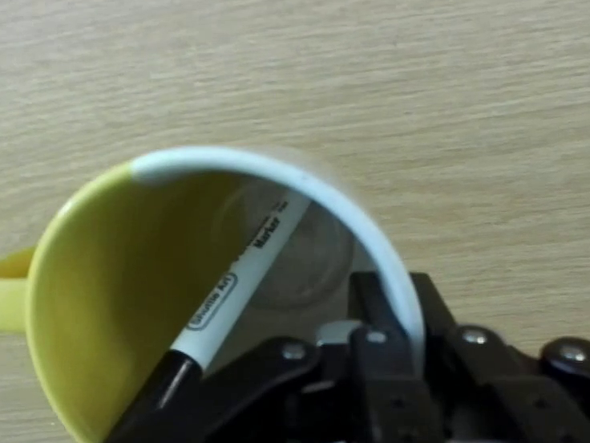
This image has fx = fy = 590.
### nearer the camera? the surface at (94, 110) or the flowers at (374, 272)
No flowers in view, so I can't say.

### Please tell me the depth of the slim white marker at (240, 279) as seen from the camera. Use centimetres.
It's 17.4 cm away.

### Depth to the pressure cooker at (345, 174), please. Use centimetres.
I can't see the pressure cooker here.

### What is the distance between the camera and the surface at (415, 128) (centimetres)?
I'd estimate 31.1 cm.

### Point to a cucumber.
No cucumber in view, so I can't say.

